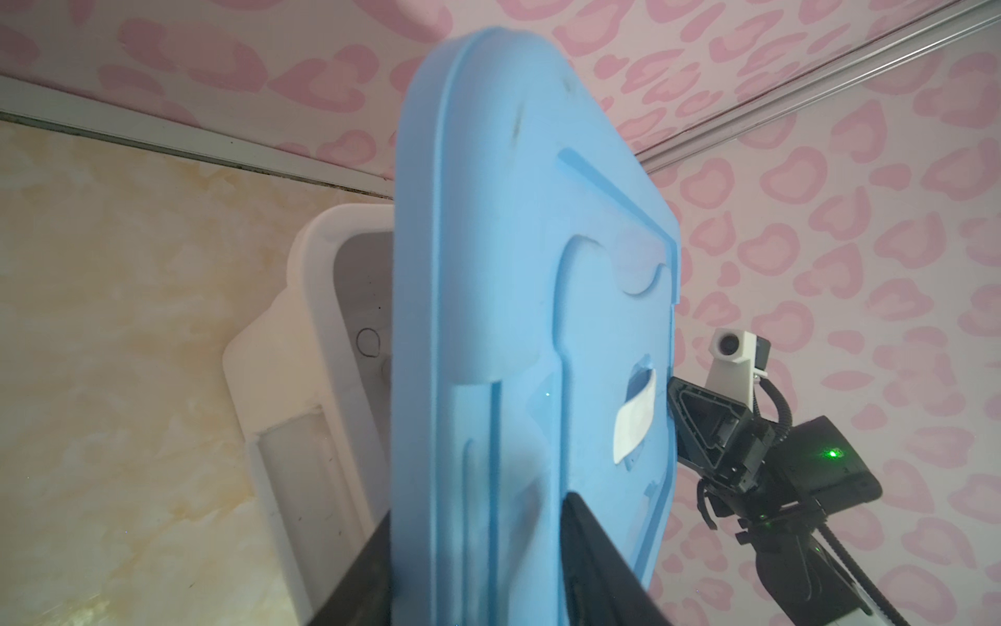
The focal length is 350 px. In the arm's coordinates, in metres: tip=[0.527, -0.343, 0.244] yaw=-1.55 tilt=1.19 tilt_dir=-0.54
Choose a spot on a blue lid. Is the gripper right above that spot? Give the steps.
Blue lid: pixel (585, 327)
Where the gripper would land: (483, 515)
Offset right in the picture ≈ 0.021 m
Offset up in the picture ≈ 0.052 m
Picture right, in the arm's axes = (cos(yaw), sin(yaw)) = (cos(-1.55), sin(-1.55)) = (0.021, -1.000)
Picture up, in the arm's axes = (-sin(yaw), cos(yaw)) = (1.000, 0.021)
Move = offset right · picture right + offset up · picture up = 0.021 · (0.021, -1.000) + 0.052 · (1.000, 0.021) = (0.052, -0.020) m
New position = tip + move = (0.527, -0.343) + (0.052, -0.020) = (0.579, -0.363) m
Length of the move = √(0.052² + (-0.020)²) = 0.056 m
Lined up (within 0.02 m)? 0.056 ≥ 0.02, so no
